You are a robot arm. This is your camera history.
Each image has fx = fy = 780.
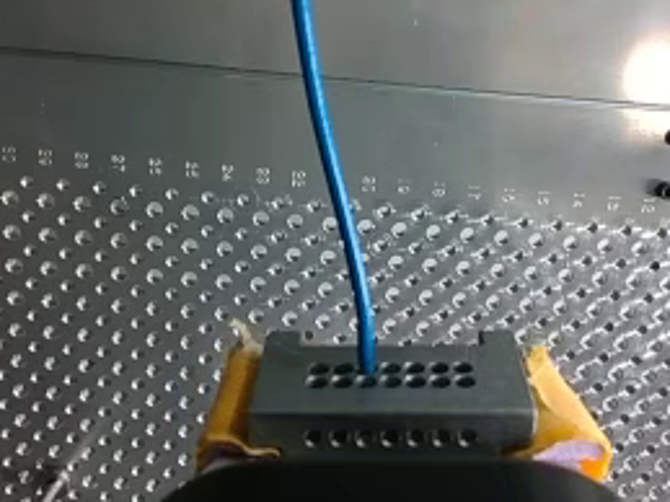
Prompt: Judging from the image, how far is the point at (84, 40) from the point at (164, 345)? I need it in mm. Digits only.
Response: 178

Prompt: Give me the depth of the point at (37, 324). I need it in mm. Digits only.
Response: 472

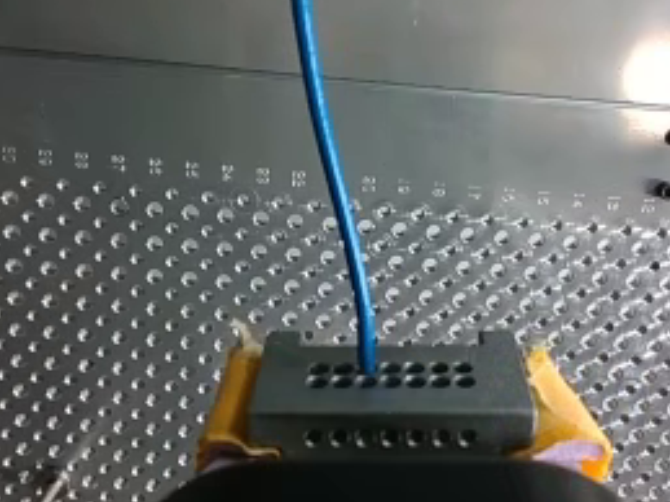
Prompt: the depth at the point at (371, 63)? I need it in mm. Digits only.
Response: 420

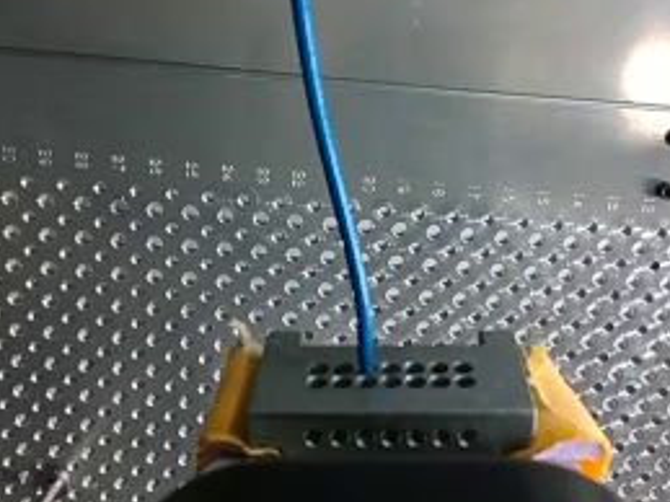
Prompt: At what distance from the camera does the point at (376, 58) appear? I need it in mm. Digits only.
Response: 419

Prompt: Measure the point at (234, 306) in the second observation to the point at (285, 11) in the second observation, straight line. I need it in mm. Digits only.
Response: 170

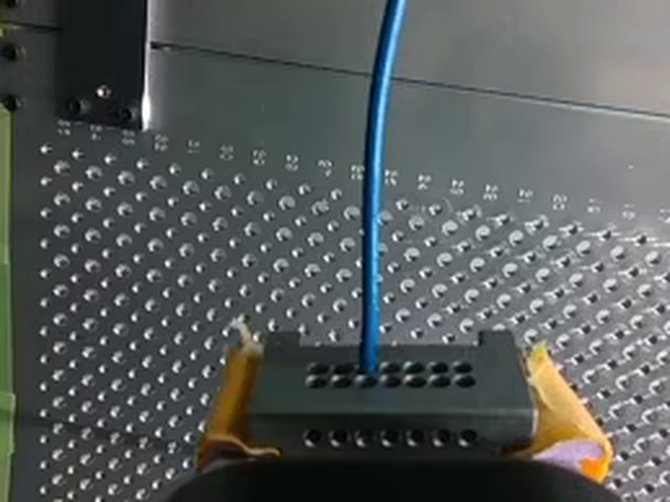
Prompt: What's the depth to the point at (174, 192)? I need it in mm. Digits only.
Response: 483

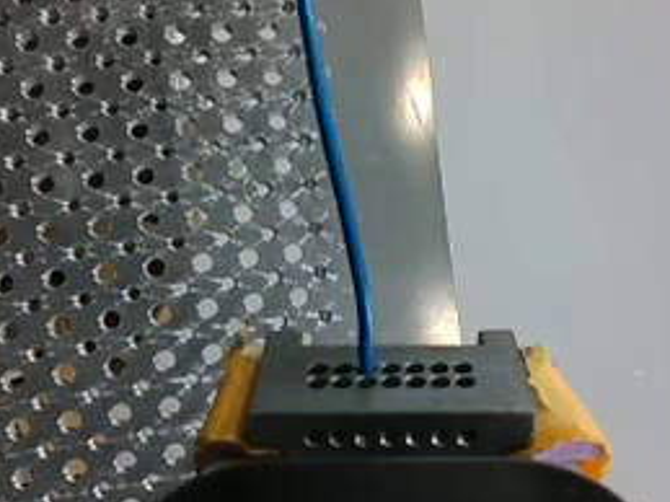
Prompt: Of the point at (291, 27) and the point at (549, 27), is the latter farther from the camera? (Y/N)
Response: Y

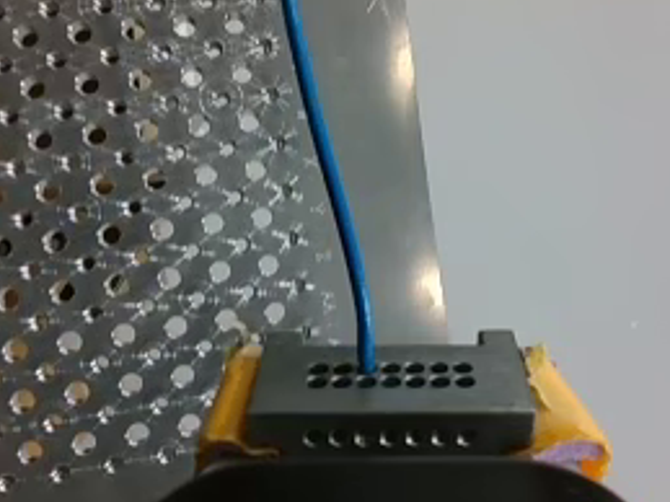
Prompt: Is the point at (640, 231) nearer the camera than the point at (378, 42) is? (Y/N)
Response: N

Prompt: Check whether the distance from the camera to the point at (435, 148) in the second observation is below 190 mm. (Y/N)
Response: N

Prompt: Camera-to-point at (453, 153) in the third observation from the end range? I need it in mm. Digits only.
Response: 450

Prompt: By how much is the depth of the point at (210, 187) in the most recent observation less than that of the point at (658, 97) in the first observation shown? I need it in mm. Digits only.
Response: 99

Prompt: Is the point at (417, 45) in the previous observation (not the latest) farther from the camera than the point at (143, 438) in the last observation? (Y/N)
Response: Y

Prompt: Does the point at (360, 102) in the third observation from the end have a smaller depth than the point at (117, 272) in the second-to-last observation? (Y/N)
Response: N

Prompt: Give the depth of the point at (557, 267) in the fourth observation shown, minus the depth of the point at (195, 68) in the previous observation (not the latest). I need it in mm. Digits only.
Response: 115

